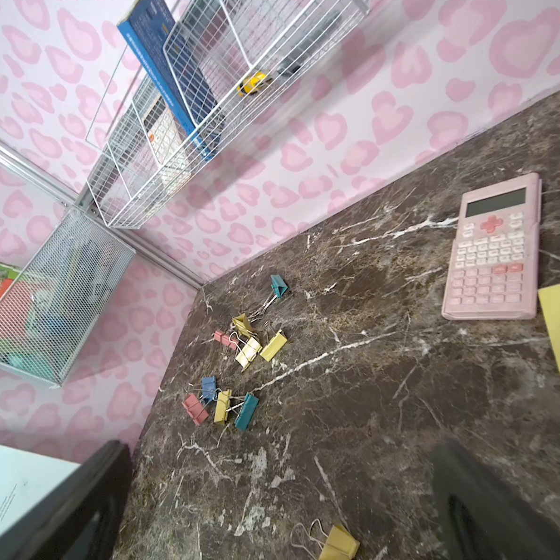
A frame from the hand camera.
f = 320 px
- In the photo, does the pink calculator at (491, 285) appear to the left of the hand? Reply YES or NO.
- NO.
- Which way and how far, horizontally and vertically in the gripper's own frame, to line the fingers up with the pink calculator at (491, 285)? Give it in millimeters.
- Right by 215 millimeters; down by 61 millimeters.
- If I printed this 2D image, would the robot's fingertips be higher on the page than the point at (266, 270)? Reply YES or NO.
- NO.
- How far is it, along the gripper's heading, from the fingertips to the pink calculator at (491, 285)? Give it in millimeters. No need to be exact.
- About 222 millimeters.
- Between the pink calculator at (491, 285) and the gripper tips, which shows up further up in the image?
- The pink calculator at (491, 285).
